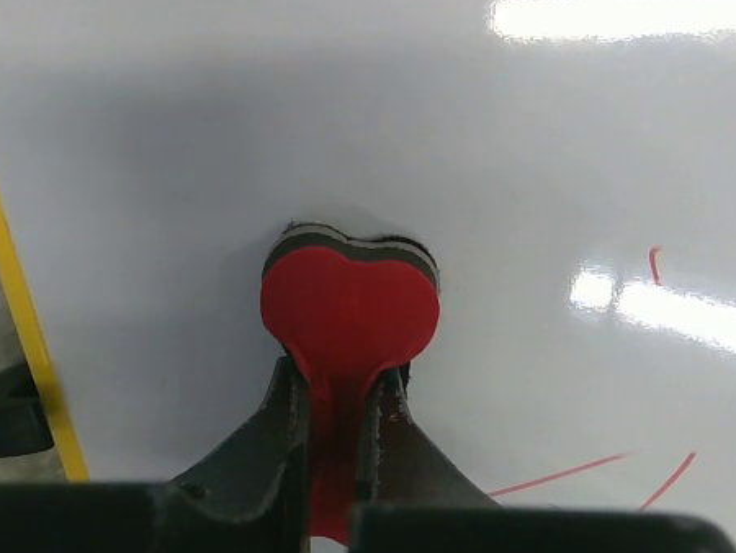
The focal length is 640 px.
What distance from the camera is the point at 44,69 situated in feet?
0.442

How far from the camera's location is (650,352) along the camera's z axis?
0.483 feet

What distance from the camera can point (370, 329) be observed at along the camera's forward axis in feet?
0.409

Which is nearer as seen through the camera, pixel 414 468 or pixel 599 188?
pixel 414 468

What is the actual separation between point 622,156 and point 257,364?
9.4cm

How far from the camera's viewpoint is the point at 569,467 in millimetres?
158

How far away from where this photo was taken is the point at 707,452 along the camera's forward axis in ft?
0.507

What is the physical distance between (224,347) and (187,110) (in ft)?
0.179

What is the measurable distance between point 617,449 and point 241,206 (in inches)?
4.23

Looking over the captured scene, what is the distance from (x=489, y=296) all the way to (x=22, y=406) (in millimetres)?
111

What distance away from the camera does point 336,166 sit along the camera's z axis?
0.138 m

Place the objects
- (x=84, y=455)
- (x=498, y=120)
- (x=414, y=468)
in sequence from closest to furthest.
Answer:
(x=414, y=468) < (x=498, y=120) < (x=84, y=455)

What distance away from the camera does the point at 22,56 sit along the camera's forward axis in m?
0.134

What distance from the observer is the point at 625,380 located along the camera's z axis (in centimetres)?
15.0

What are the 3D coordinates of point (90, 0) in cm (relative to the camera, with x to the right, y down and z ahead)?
(-5.6, -5.5, 13.0)

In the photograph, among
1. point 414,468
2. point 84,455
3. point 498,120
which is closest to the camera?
point 414,468

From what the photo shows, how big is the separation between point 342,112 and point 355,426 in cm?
6.4

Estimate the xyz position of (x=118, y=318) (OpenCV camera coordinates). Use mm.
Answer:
(-59, 10, 151)

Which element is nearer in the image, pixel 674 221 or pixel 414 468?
pixel 414 468

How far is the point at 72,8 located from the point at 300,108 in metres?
0.050

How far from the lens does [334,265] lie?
12.2cm

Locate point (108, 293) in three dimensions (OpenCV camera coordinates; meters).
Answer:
(-0.060, 0.004, 0.149)
